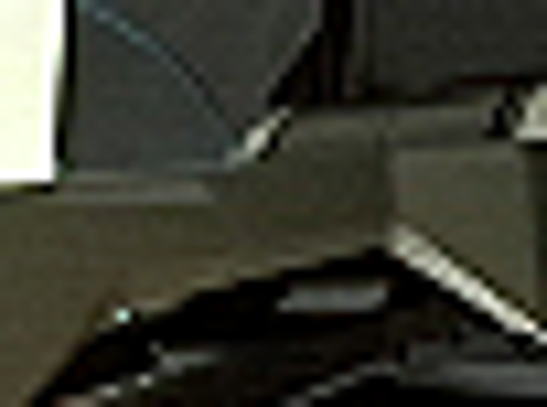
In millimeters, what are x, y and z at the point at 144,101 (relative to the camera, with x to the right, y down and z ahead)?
(-79, -66, 646)

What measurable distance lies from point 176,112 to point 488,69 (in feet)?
0.68

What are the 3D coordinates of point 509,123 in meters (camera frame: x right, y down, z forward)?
(0.093, -0.031, 0.376)

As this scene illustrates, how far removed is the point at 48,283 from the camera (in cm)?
20.6

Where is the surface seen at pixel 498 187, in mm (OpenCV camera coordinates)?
(82, -5, 353)

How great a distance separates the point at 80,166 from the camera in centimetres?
68.7

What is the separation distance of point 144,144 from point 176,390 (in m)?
0.40

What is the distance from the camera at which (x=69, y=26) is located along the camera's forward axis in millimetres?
695

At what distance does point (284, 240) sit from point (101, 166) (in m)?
0.41

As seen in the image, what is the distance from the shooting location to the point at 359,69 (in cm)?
57.1

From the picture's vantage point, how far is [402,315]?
1.127 ft

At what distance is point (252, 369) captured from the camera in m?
0.28

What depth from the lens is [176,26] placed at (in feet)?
2.06

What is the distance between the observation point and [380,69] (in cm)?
56.4

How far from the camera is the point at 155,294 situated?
23.2 centimetres
